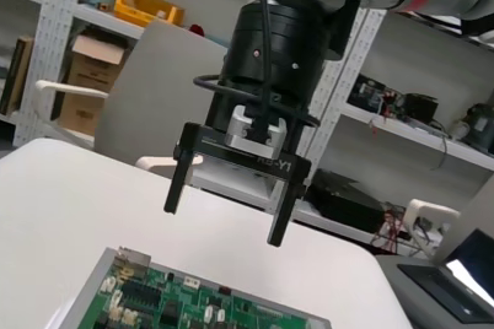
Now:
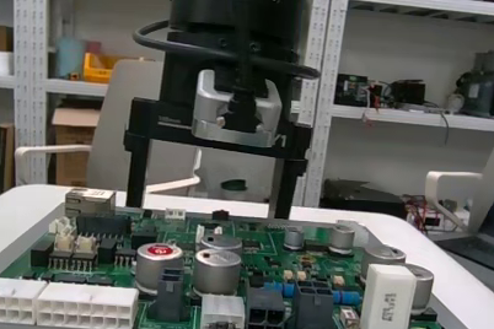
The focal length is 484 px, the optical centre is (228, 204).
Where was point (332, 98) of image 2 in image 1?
[346, 97]
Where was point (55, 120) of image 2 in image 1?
[76, 48]
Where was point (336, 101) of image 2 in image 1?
[349, 100]
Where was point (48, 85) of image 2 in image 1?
[76, 10]
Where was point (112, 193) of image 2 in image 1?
[149, 256]
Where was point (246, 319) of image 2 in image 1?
out of view
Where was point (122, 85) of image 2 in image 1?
[151, 44]
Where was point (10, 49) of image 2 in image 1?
out of view
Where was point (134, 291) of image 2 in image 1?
out of view
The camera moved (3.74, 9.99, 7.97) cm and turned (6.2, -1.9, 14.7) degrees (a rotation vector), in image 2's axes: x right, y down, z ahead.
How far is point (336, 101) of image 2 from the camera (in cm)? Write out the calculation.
Same point in image 1: (349, 100)
Lens distortion: small
Without the rotation = (349, 100) rotated by (-6.2, 1.9, -14.7) degrees = (340, 124)
Parallax in y = 124 − 101 = 23 px
Pixels from centre = 124 − 204 = -80 px
Depth = (focal length × move down − pixels from centre × move ahead) ÷ parallax = (484 × 9.99 − (-80) × 7.97) ÷ 23 = (4835.16 − (-637.6)) ÷ 23 = 5472.76 ÷ 23 = 237.9 cm
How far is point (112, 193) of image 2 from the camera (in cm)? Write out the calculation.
Same point in image 1: (149, 256)
Lens distortion: small
Without the rotation = (149, 256) rotated by (-6.2, 1.9, -14.7) degrees = (187, 326)
Parallax in y = 326 − 193 = 133 px
Pixels from centre = 326 − 204 = 122 px
Depth = (focal length × move down − pixels from centre × move ahead) ÷ parallax = (484 × 9.99 − 122 × 7.97) ÷ 133 = (4835.16 − 972.34) ÷ 133 = 3862.82 ÷ 133 = 29.0 cm
